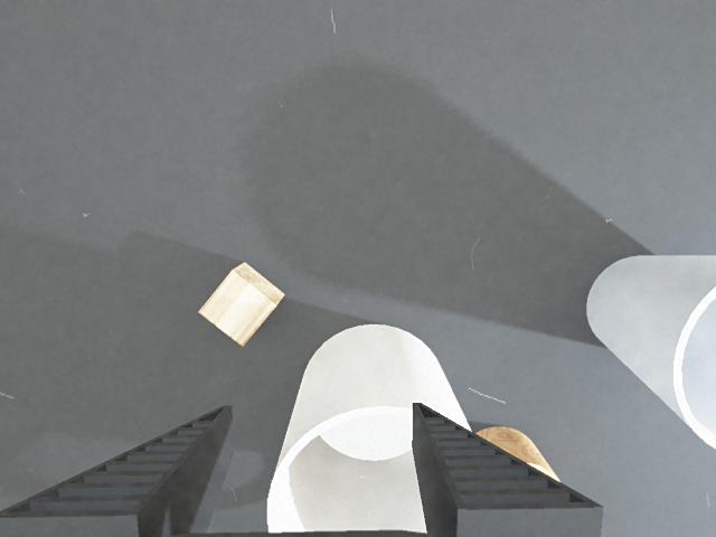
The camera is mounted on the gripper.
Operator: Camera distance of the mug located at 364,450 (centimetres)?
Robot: 27.4 cm
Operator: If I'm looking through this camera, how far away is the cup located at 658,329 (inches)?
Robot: 7.4 in
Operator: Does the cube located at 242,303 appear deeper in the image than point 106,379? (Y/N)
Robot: N
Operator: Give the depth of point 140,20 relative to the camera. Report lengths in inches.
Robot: 9.5 in
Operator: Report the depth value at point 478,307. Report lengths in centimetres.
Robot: 26.5 cm
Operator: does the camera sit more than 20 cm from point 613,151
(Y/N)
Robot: Y
